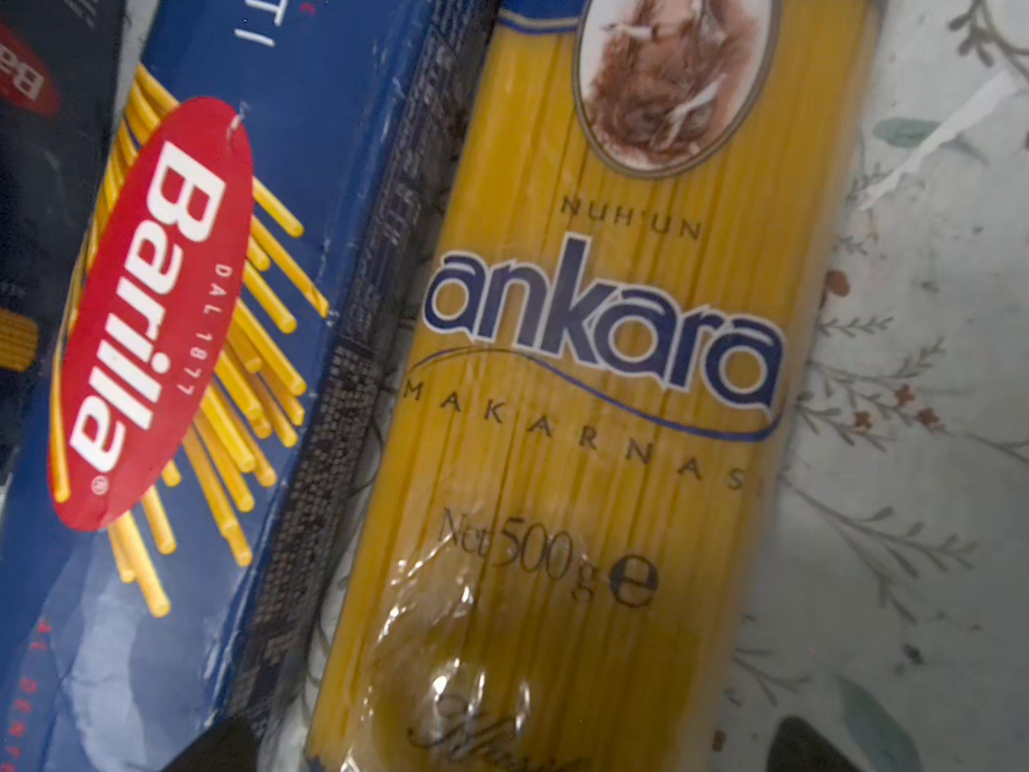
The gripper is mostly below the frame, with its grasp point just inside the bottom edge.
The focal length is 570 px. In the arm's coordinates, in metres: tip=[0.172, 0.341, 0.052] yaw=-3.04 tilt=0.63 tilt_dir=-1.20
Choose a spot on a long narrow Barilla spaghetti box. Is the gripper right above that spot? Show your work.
Long narrow Barilla spaghetti box: pixel (149, 371)
Going straight down, the gripper lands at: (519, 718)
Offset right in the image: about -0.070 m
Offset up in the image: about 0.062 m
Image right, in the arm's axes = (cos(yaw), sin(yaw)) = (cos(-3.04), sin(-3.04)) = (-0.995, -0.101)
Image up, in the arm's axes = (-sin(yaw), cos(yaw)) = (0.101, -0.995)
Move = offset right * image right + offset up * image up = -0.070 * (-0.995, -0.101) + 0.062 * (0.101, -0.995) = (0.076, -0.055) m
New position = tip + move = (0.172, 0.341) + (0.076, -0.055) = (0.248, 0.286) m
Distance to move = sqrt(0.076^2 + (-0.055)^2) = 0.094 m
Lined up (within 0.02 m)? 0.094 >= 0.02, so no
